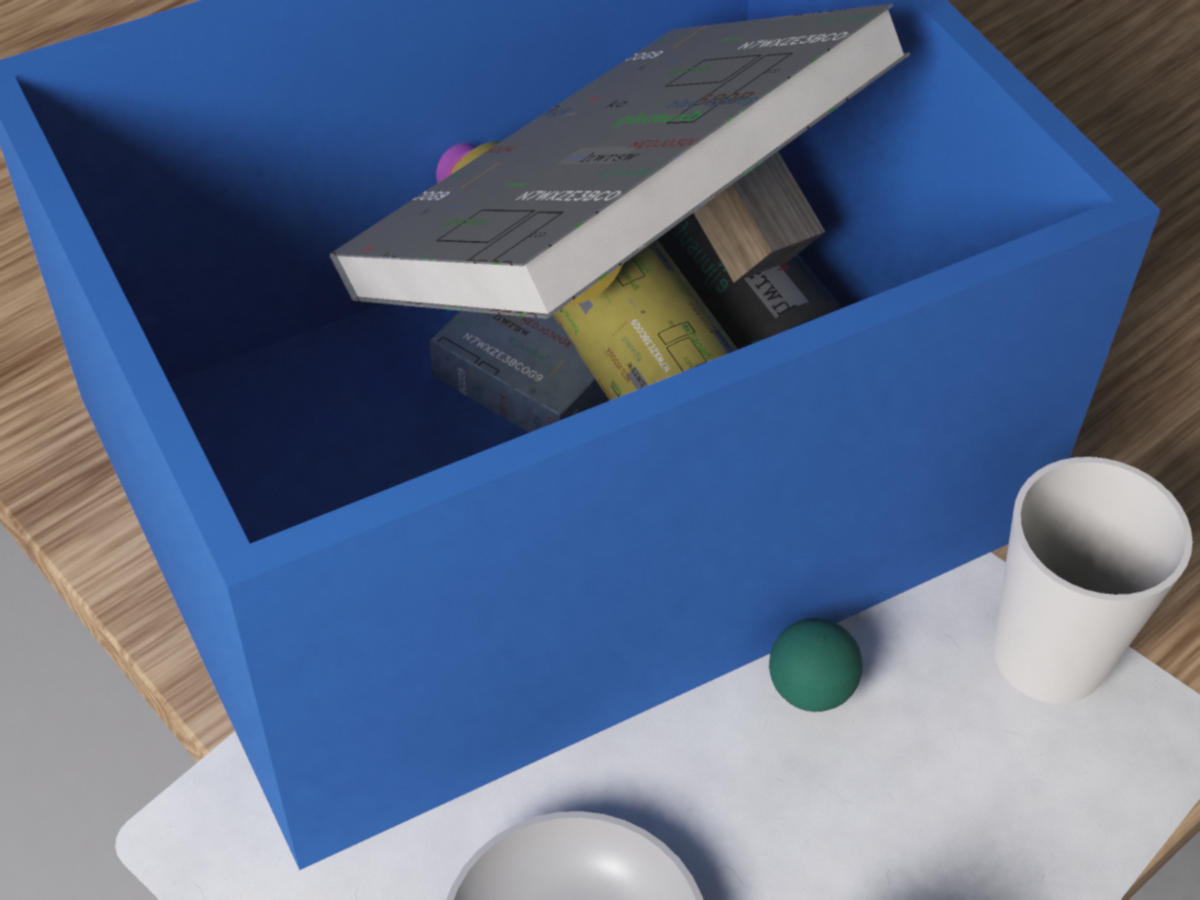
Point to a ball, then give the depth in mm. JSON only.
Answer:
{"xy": [815, 665], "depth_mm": 803}

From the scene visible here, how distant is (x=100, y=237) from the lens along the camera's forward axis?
33.55 inches

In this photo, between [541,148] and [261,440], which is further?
[261,440]

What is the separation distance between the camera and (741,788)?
809 millimetres

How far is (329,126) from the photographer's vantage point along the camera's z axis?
0.872 m

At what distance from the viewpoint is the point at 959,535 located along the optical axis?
860mm

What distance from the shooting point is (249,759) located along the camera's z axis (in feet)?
2.641

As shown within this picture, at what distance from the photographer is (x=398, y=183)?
3.025 feet

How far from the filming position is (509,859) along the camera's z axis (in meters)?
0.769

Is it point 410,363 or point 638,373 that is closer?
point 638,373

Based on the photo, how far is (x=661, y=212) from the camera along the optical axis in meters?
0.709

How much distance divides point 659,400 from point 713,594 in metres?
0.147

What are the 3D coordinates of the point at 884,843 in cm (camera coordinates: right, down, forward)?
(12.5, 17.4, 79.4)

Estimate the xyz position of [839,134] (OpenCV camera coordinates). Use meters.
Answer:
(0.122, -0.161, 0.916)

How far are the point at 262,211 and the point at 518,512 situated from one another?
0.992 feet

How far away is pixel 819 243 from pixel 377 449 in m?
0.265

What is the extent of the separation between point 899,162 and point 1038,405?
0.485ft

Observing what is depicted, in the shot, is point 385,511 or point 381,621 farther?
point 381,621
